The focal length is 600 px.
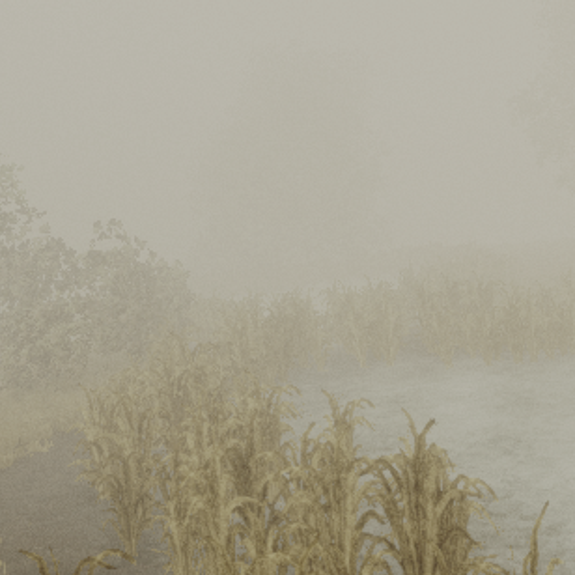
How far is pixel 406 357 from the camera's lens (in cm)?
1646

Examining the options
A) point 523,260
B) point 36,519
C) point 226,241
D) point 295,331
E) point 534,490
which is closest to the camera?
point 534,490

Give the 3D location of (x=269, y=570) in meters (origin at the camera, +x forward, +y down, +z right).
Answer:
(5.54, 2.43, -0.12)

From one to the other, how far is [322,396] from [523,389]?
4461 millimetres

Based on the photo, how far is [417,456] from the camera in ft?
17.4

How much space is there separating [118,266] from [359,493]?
553 inches

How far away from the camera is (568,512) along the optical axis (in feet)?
24.6

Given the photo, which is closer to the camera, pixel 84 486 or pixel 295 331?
pixel 84 486

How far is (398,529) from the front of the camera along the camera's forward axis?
5.44m

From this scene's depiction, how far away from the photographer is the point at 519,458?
9241 mm

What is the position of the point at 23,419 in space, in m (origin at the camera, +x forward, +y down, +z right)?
(14.45, 2.87, -5.89)

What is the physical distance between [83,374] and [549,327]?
42.7ft

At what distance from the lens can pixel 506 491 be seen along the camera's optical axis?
27.2ft

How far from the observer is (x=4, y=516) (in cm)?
1020

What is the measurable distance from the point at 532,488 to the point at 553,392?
415cm

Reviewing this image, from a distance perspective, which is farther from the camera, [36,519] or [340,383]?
[340,383]

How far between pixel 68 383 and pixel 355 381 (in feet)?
25.5

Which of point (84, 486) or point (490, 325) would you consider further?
point (490, 325)

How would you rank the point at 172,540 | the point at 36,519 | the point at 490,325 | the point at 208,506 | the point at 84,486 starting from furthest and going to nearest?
the point at 490,325, the point at 84,486, the point at 36,519, the point at 172,540, the point at 208,506

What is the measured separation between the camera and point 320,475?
593cm

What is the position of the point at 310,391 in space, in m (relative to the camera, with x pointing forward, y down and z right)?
(14.70, 2.41, 0.63)
